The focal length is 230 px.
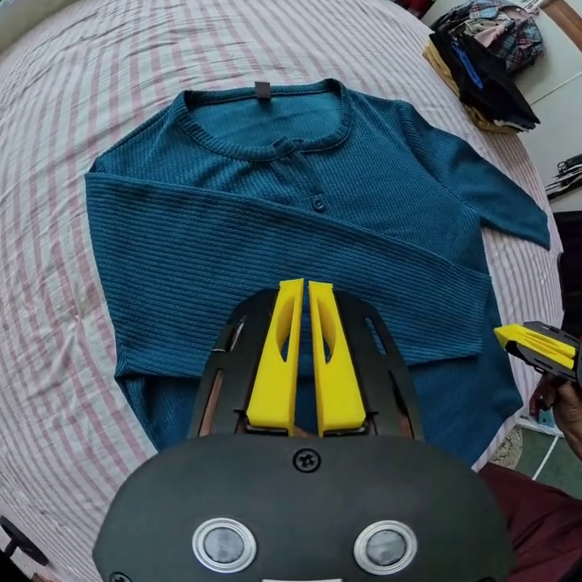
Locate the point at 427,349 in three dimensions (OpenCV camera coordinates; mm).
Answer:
(193, 84, 283)

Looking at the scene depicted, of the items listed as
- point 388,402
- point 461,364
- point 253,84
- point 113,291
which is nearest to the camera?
point 388,402

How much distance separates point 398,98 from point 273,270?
0.441 metres

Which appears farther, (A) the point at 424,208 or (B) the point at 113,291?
(A) the point at 424,208

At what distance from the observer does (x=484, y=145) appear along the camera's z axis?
0.395 meters

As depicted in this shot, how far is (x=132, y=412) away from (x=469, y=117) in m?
0.937

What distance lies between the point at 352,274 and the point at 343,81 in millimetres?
358

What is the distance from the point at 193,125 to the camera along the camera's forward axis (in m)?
0.226

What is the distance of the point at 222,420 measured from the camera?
0.203 feet

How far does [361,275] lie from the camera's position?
263mm

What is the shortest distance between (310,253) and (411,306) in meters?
0.155

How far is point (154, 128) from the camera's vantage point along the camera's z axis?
0.225m

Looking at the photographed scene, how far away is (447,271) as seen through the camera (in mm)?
299

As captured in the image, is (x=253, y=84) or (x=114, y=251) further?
(x=253, y=84)

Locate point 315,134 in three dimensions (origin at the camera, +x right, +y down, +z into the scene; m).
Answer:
(0.032, -0.216, 0.271)

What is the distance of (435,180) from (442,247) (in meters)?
0.126

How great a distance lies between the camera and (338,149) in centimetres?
27.7

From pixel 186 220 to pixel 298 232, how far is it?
12.5 centimetres

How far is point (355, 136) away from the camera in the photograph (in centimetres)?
28.6

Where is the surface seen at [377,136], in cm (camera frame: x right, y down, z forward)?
(13.7, -24.8, 30.0)

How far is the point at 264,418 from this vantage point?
6.4 cm

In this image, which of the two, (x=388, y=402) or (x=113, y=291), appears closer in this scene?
(x=388, y=402)

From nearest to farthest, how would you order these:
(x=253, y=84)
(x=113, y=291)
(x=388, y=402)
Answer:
(x=388, y=402) < (x=113, y=291) < (x=253, y=84)
